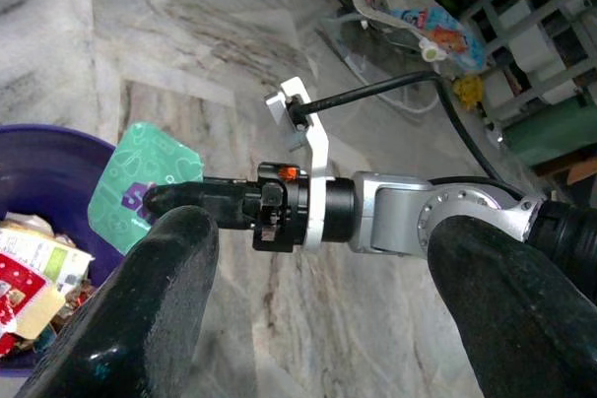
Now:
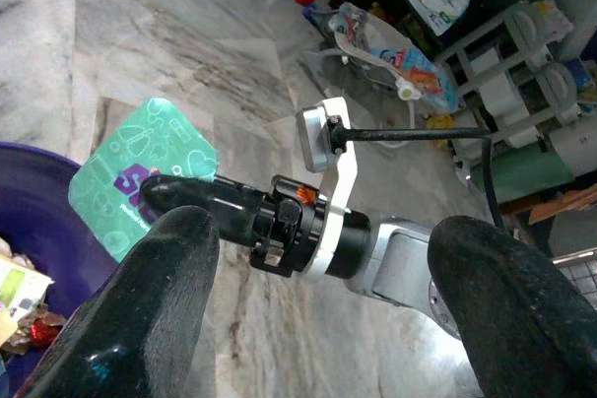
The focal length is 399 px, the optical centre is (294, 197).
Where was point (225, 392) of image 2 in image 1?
[263, 359]
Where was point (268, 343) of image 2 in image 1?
[302, 312]
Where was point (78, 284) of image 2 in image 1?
[116, 261]
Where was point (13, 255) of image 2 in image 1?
[55, 235]
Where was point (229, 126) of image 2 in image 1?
[250, 101]
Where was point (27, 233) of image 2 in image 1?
[66, 213]
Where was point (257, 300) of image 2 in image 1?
[289, 272]
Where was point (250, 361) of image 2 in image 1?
[286, 329]
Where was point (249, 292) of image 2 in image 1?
[281, 263]
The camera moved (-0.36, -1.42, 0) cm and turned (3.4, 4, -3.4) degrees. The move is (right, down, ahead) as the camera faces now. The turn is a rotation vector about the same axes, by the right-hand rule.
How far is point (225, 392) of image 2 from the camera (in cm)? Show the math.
Same point in image 1: (263, 359)
Lens distortion: small
Corrected for the turn = (263, 359) rotated by (-3.4, -4, 3.4) degrees = (223, 386)
Disparity in y = 386 - 392 = -6 px, too small to triangulate
Depth by eye: about 85.1 cm
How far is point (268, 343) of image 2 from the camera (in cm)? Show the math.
Same point in image 1: (302, 312)
Lens distortion: small
Corrected for the turn = (302, 312) rotated by (-3.4, -4, 3.4) degrees = (266, 338)
Disparity in y = 338 - 343 = -5 px, too small to triangulate
Depth by eye: about 97.3 cm
